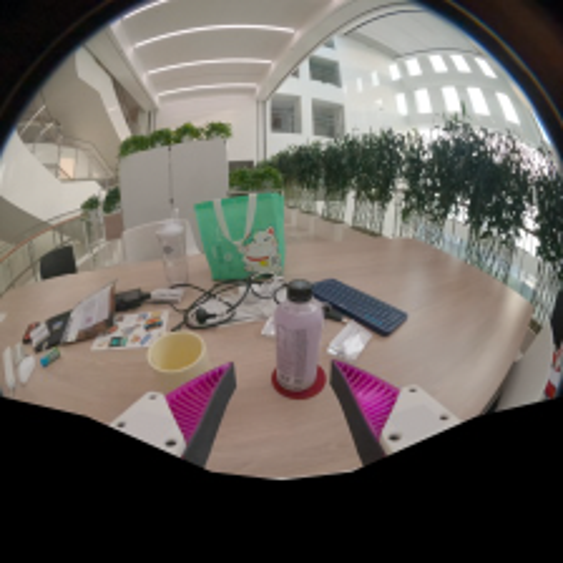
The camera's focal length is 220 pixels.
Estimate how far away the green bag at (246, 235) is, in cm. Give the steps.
Real span ≈ 24.6 cm
Edge pixels: (202, 242), (282, 231)
Span in the image = √((282 − 202)² + (242 − 231)²) = 81 px
Depth = focal length × real span ÷ span in the image = 220 × 24.6 ÷ 81 = 66.8 cm
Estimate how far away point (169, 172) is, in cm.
233.4
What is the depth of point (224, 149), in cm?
244.6
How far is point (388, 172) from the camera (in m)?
2.33
